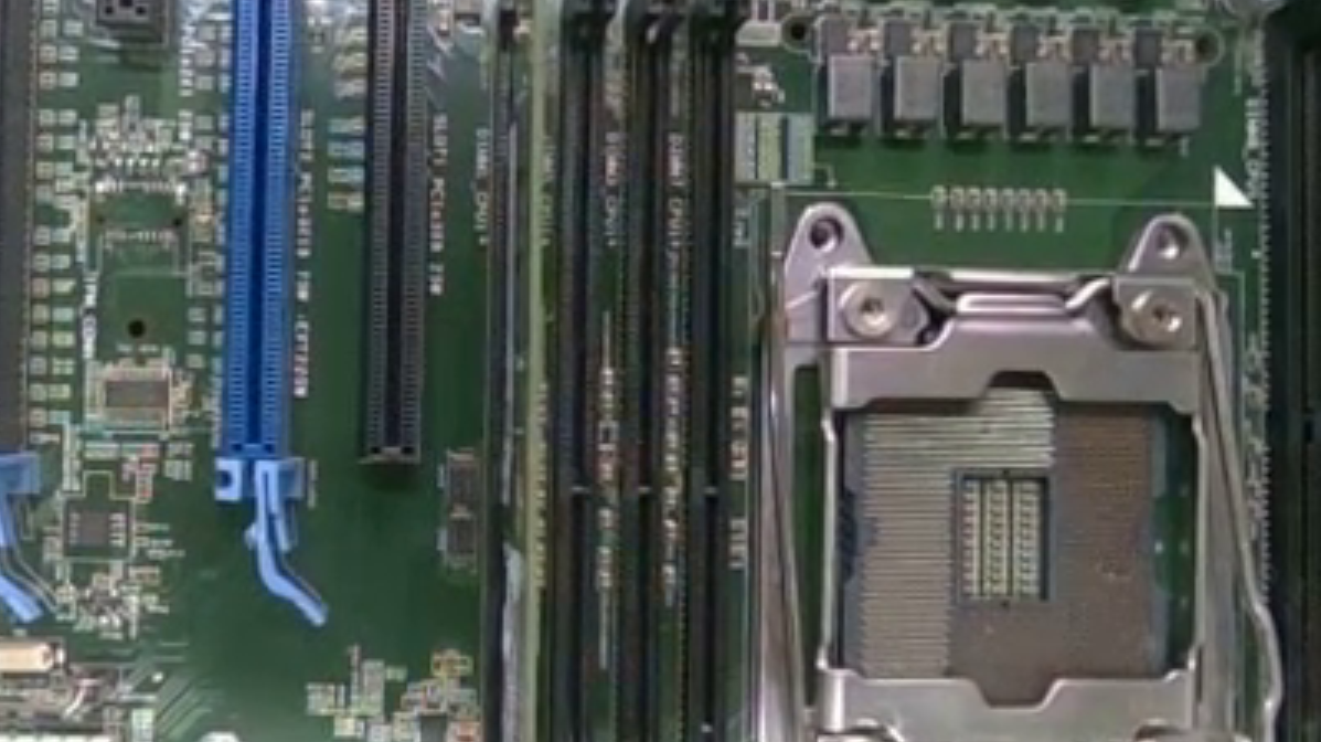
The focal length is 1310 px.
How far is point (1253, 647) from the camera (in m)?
0.204
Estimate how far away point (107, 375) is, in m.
0.201
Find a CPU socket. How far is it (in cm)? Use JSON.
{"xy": [1008, 541], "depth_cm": 20.3}
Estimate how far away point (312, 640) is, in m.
0.201
